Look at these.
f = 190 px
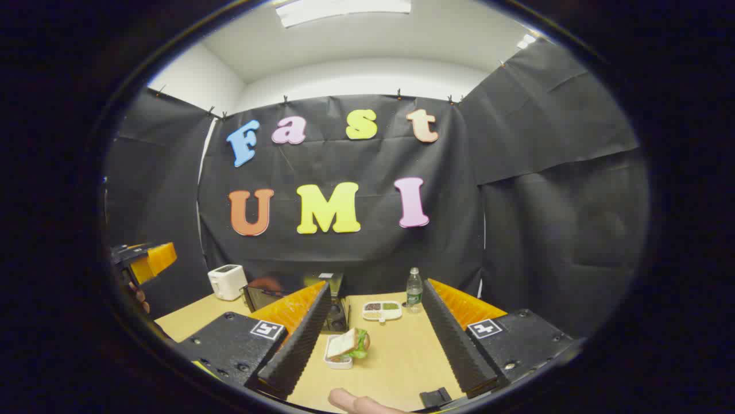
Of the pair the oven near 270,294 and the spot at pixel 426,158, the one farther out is the spot at pixel 426,158.
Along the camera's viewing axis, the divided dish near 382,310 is 63.9 cm out.
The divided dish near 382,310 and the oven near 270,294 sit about 42.9 cm from each other.
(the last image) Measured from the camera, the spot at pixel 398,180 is 101.1 cm away.
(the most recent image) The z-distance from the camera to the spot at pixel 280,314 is 8.4 cm.
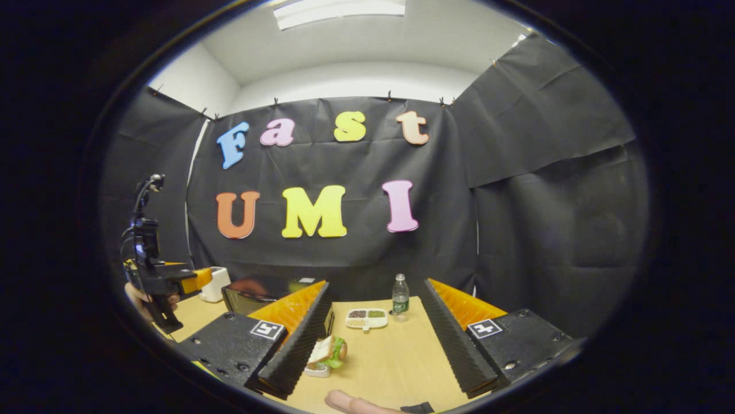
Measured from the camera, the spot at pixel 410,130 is 102.6 cm away.
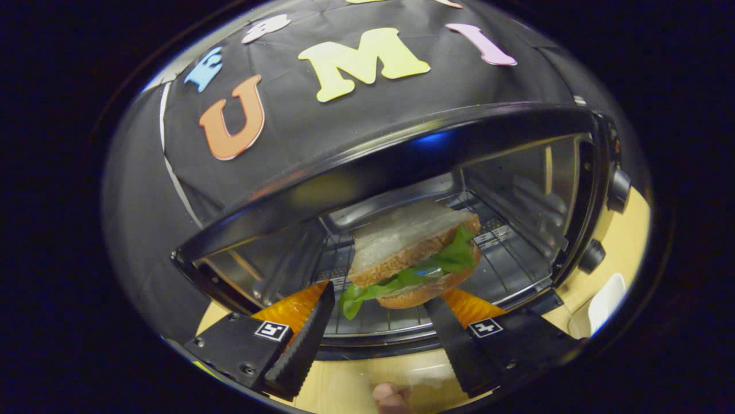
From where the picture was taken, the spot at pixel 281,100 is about 41.8 cm away.
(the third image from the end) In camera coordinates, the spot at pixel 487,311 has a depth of 7.8 cm.
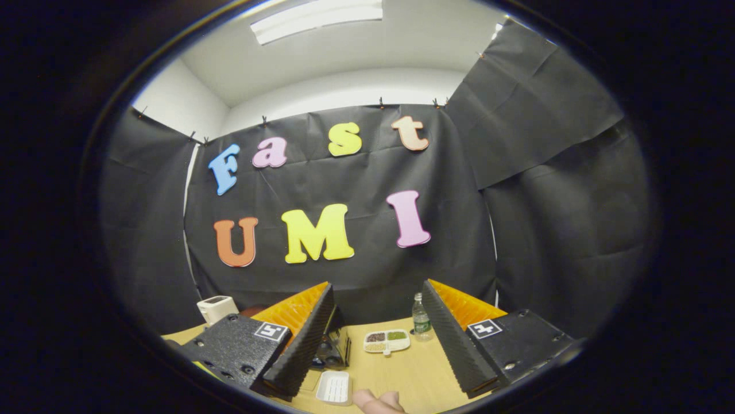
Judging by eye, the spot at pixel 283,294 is 78.6 cm from the camera.
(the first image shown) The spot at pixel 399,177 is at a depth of 102.4 cm.
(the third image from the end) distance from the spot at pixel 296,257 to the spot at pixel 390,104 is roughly 122.8 cm
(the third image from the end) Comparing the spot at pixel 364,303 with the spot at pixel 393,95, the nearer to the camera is the spot at pixel 364,303.
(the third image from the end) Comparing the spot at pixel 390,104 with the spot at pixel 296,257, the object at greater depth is the spot at pixel 390,104.
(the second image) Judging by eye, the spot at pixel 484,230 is 86.9 cm from the camera.
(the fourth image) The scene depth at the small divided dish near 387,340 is 48.6 cm.
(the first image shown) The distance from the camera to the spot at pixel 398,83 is 109.8 cm.
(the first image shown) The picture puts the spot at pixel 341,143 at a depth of 102.6 cm.
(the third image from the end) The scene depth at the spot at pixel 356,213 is 96.8 cm.
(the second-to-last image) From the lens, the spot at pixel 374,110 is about 44.8 cm away.
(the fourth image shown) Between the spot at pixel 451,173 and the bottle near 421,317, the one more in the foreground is the bottle near 421,317.
